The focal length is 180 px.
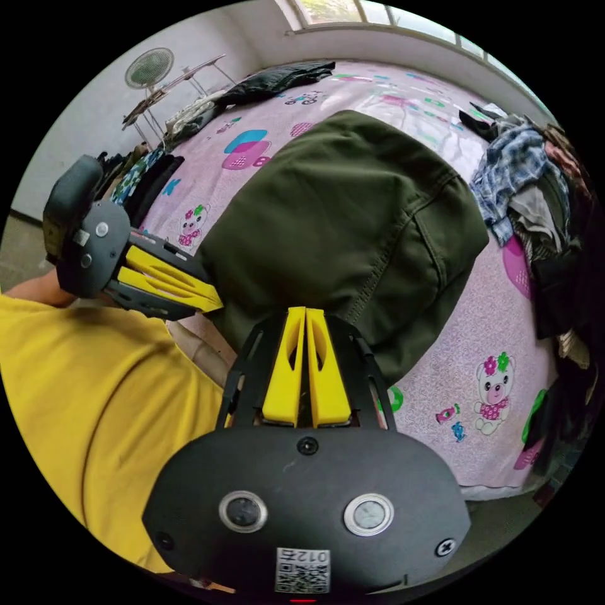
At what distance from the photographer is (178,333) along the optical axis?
1.006 feet

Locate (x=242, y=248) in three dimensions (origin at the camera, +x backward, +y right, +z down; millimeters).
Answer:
(-180, -68, -66)

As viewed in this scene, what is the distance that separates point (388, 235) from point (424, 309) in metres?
0.083

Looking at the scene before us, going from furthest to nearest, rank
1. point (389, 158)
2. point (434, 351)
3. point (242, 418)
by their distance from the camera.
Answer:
point (434, 351) > point (389, 158) > point (242, 418)

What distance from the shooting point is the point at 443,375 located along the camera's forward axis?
0.197 metres

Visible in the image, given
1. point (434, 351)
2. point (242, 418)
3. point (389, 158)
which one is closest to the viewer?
point (242, 418)

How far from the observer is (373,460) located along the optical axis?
3.8cm

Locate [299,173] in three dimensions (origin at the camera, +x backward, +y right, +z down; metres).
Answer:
(-0.164, -0.005, -0.150)

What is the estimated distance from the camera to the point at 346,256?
0.158 meters

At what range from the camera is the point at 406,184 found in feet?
0.454

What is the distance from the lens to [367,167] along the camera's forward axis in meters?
0.148

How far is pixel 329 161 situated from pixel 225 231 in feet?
0.478

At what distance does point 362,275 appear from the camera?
158 mm

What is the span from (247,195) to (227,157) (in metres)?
0.389

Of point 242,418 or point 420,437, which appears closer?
point 242,418

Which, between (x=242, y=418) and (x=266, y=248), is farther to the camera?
(x=266, y=248)

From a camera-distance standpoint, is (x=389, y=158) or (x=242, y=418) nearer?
(x=242, y=418)

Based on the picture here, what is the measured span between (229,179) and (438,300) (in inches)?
19.53

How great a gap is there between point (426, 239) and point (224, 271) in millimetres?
217

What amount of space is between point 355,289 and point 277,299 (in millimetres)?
81

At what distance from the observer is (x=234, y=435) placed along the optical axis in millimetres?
45

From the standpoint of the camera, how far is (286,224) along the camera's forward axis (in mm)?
169

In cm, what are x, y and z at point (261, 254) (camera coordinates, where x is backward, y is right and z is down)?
(-17.4, -4.4, -5.6)
